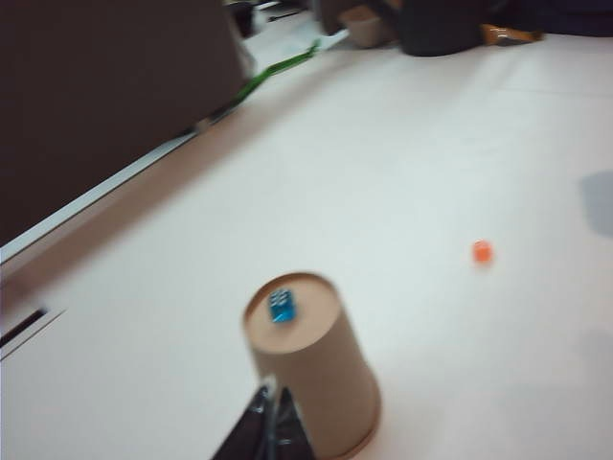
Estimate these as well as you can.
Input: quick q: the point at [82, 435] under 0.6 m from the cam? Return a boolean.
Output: true
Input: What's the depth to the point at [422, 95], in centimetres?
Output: Approximately 59.4 cm.
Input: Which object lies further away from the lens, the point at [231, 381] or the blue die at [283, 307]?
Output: The point at [231, 381] is more distant.
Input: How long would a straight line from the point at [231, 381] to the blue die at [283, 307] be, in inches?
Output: Roughly 4.7 in.
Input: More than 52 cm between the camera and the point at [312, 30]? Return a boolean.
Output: true
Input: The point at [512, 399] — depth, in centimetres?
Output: It's about 25.7 cm away.
